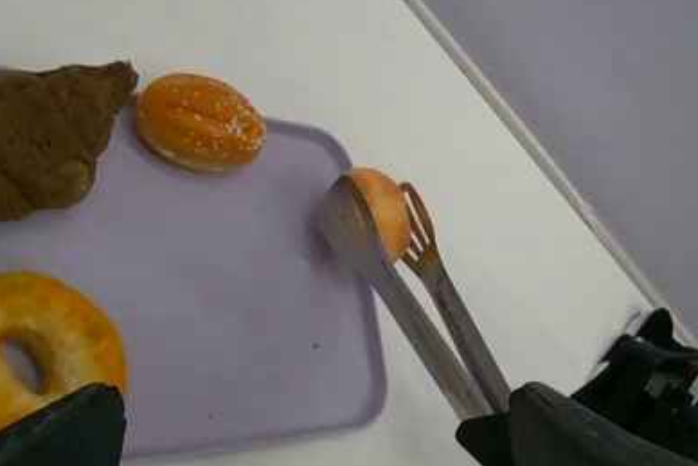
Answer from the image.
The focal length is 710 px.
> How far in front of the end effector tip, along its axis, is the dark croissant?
about 20.2 cm
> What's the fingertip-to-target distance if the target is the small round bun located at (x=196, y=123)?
about 29.7 cm
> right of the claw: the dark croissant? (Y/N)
N
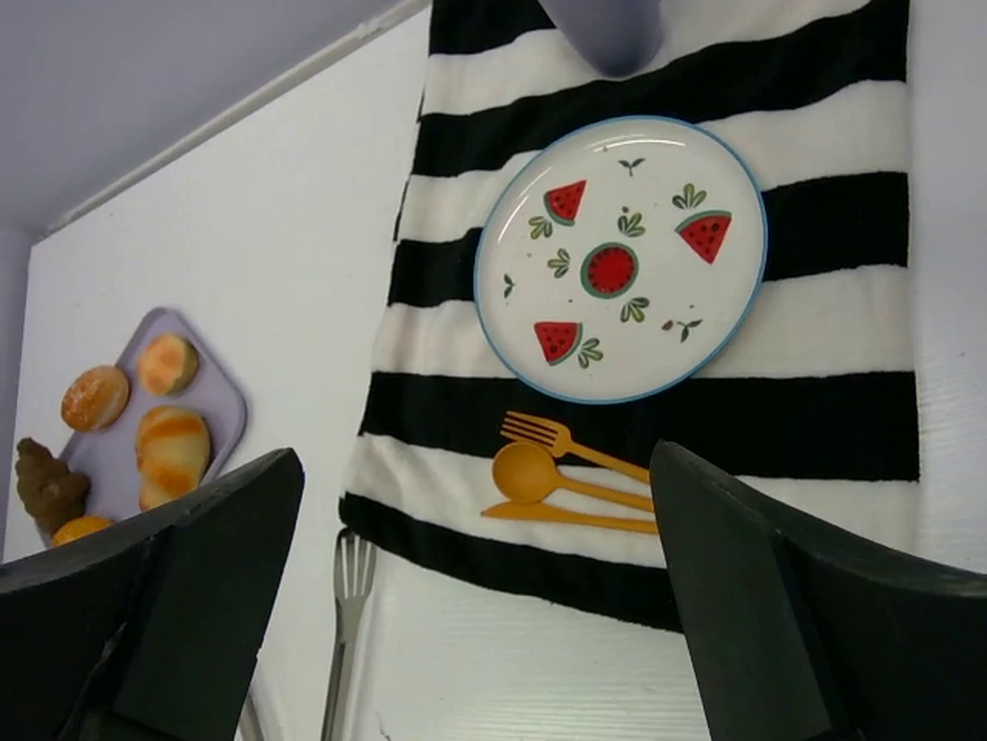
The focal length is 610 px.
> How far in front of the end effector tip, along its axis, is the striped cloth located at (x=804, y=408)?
about 13.0 cm
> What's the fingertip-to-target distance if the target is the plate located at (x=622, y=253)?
about 31.0 cm
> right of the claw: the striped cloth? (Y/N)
Y
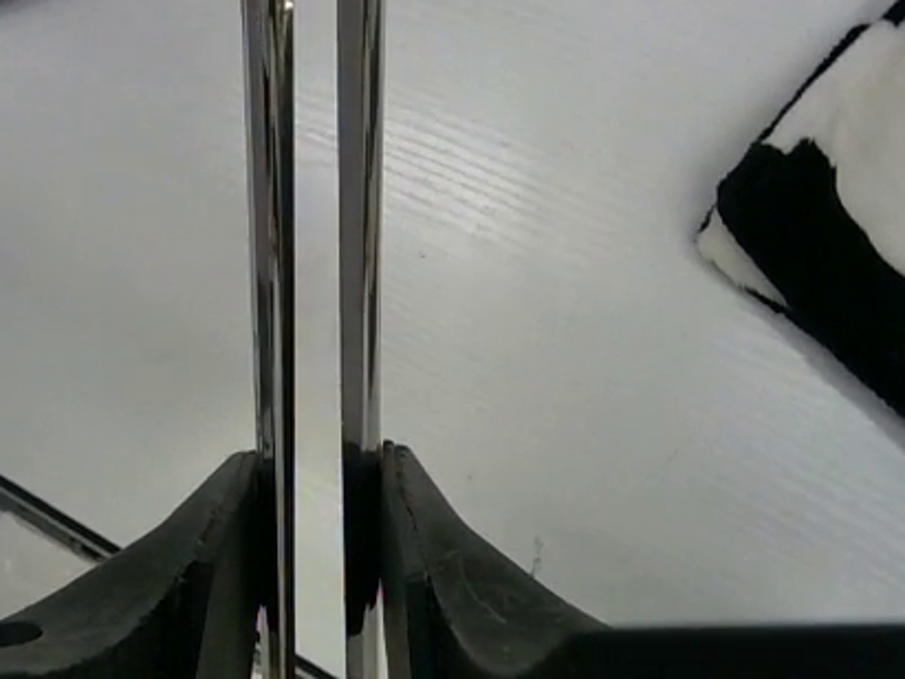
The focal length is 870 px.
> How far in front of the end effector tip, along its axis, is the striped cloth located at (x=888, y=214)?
about 12.7 cm
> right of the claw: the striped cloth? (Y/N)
Y
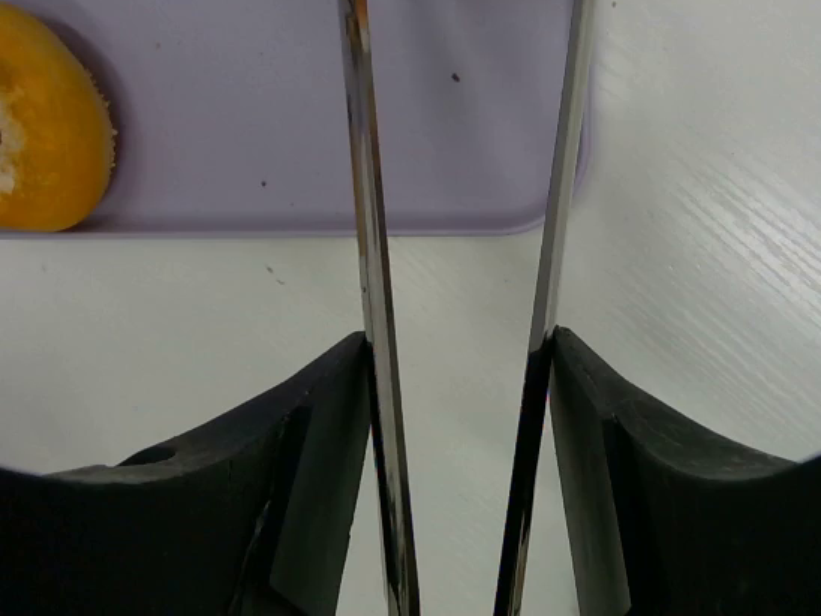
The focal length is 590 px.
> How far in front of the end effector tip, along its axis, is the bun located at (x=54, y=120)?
about 10.6 cm
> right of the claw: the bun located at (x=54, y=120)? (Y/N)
N
